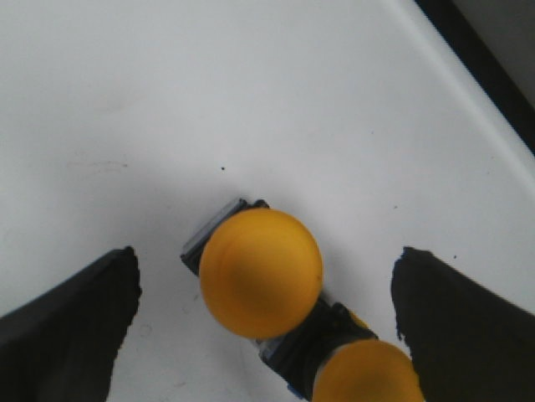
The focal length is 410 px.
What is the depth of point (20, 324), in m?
0.071
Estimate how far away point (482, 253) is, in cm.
23.3
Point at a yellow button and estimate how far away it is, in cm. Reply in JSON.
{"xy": [261, 260], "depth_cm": 12.4}
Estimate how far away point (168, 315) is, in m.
0.189
